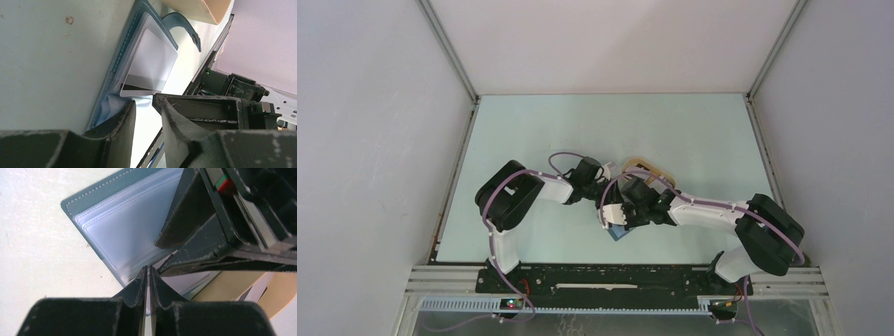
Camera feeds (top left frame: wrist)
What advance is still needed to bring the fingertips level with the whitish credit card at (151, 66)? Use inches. 0.8
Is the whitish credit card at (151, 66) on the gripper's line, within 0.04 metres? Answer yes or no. yes
